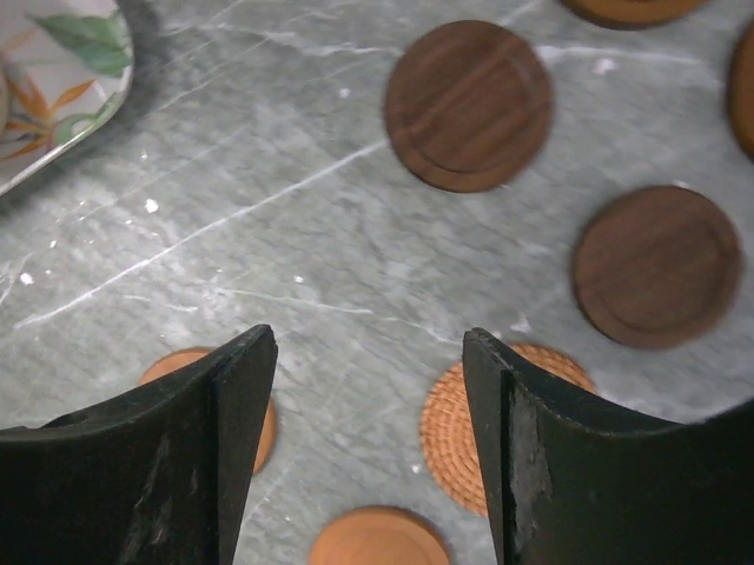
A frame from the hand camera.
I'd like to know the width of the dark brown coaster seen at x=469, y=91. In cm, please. 8.9
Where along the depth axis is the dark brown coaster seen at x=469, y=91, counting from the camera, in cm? 24.7
